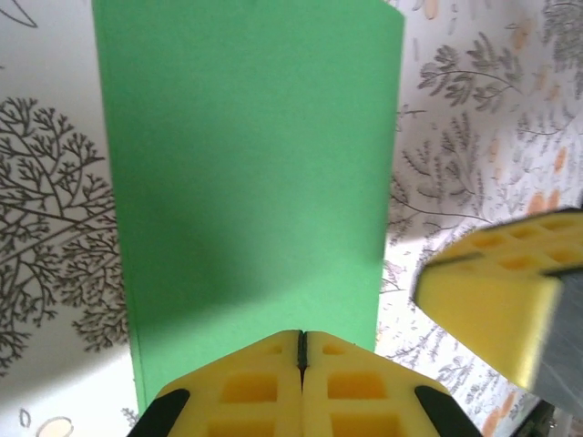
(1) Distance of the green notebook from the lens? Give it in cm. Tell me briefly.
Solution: In camera coordinates, the green notebook has a depth of 10.4 cm.
